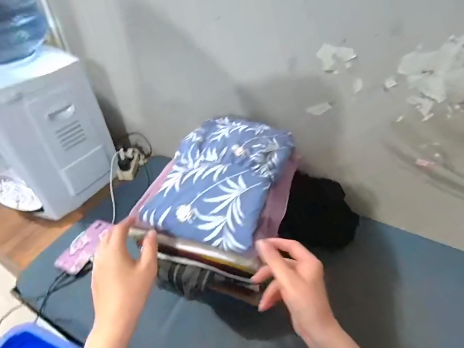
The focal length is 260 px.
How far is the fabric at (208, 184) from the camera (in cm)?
53.4
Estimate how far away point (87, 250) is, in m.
0.744
